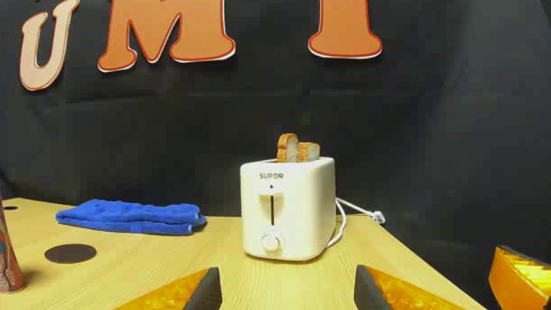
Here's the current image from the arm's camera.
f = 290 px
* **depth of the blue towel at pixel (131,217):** 54.4 cm
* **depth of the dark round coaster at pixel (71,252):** 38.2 cm
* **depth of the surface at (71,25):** 61.7 cm
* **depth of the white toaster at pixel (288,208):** 40.2 cm
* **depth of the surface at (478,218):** 54.2 cm
